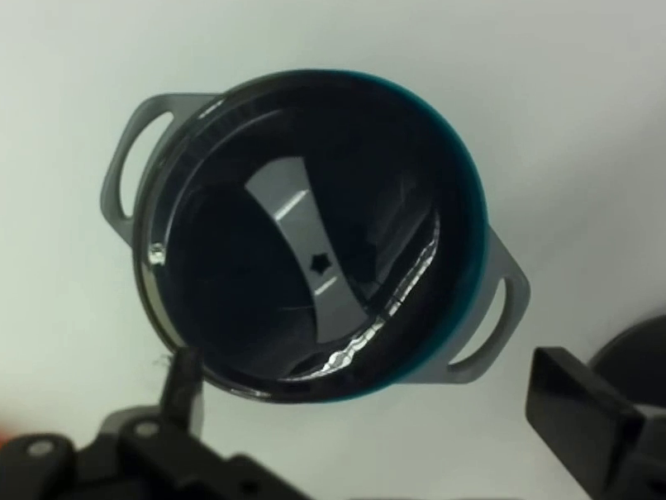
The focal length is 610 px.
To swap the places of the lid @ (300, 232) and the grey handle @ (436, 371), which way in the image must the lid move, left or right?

right

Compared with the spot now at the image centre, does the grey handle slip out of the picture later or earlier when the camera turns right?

later

